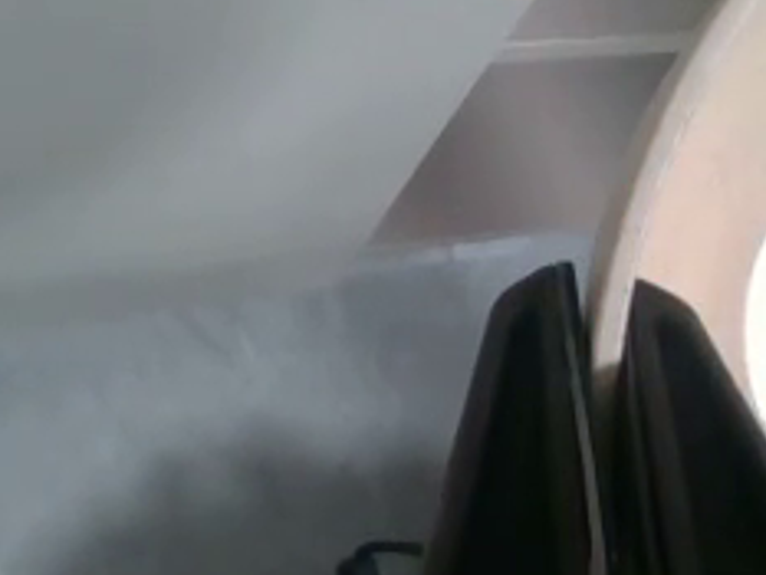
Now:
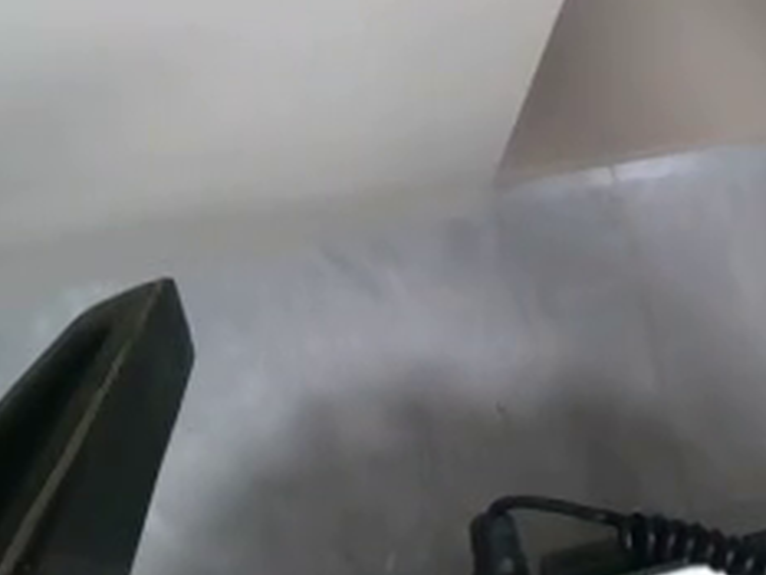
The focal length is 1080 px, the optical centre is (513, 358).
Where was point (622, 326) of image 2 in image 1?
[456, 393]
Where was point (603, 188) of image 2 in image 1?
[440, 266]
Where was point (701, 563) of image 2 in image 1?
out of view
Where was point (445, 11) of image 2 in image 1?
[358, 115]
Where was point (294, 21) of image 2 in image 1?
[232, 117]
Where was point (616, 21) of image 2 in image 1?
[462, 120]
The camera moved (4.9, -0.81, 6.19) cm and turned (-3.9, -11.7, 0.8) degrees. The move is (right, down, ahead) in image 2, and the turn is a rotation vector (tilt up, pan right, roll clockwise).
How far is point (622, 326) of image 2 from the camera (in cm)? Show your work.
Match in image 1: (456, 393)
Lens distortion: small
Corrected for the turn = (456, 393) rotated by (3.9, 11.7, -0.8) degrees = (678, 318)
Parallax in x = 678 - 622 = 56 px
Pixels from centre = 678 - 513 = 165 px
Depth = (focal length · move right - pixels from centre · move ahead) / parallax = (1080 · 4.9 - 165 · 6.19) / 56 = (5292 - 1021.35) / 56 = 4270.65 / 56 = 76.3 cm
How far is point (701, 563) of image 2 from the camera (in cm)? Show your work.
Match in image 1: out of view, so can't triangulate
Estimated depth ≈ 51.1 cm
